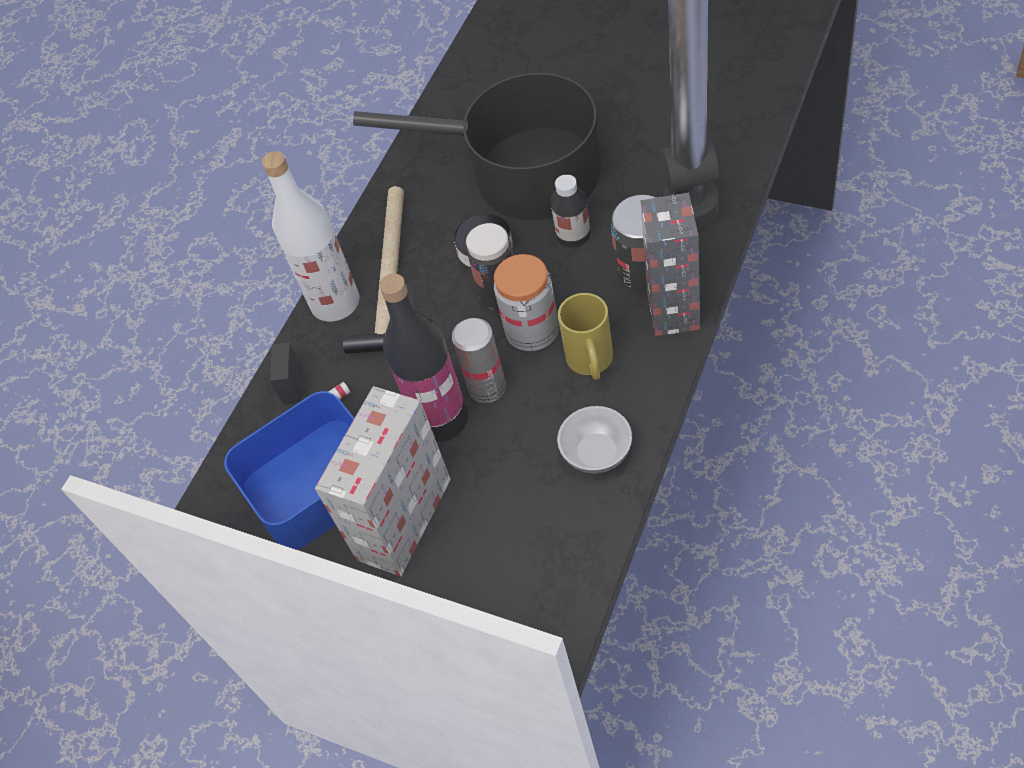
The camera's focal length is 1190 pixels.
What's the distance to the jar @ [526, 302] from the camera position? Report lengths in m. Digits only.
=> 1.59
What's the distance to the mug @ [589, 344] from the camera position? Report lengths in m. Digits only.
=> 1.57
What's the distance to the box @ [671, 263] from the camera position? Report lengths in m. Digits only.
=> 1.54
What's the distance to pixel [573, 158] from the camera position? Report lengths in m. Digits only.
=> 1.74
What's the distance to the bowl @ [594, 439] from the camera position? Report lengths in m. Digits only.
=> 1.59
What's the distance to pixel [687, 535] from the camera position? Report lengths in m. Digits only.
=> 2.23
Is the gap between the camera and pixel [548, 139] smaller than 2.9 metres? Write 1 for yes and 0 for no.
=> 1
